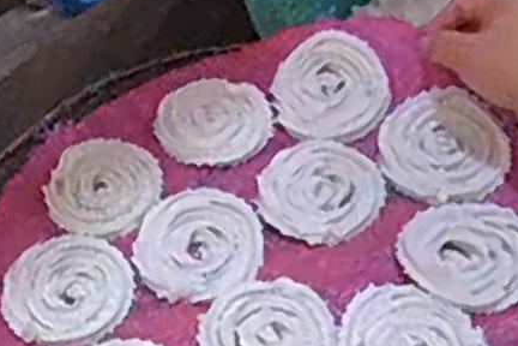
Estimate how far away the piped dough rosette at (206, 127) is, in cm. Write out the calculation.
Edge pixels: (153, 122), (273, 122)
Actual size ≈ 8.2 cm
Apparent size = 273 - 153 = 120 px
Focal length ≈ 870 px
Distance = focal length * actual size / apparent size = 870 * 8.2 / 120 = 59.4 cm
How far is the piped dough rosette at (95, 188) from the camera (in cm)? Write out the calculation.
Edge pixels: (42, 189), (162, 189)
Actual size ≈ 7.9 cm
Apparent size = 162 - 42 = 120 px
Distance = focal length * actual size / apparent size = 870 * 7.9 / 120 = 57.3 cm
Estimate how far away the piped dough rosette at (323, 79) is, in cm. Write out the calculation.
Edge pixels: (269, 90), (390, 90)
Actual size ≈ 8.2 cm
Apparent size = 390 - 269 = 121 px
Distance = focal length * actual size / apparent size = 870 * 8.2 / 121 = 59.0 cm
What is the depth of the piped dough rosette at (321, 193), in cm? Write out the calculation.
Edge pixels: (258, 193), (386, 193)
Actual size ≈ 8.1 cm
Apparent size = 386 - 258 = 128 px
Distance = focal length * actual size / apparent size = 870 * 8.1 / 128 = 55.1 cm
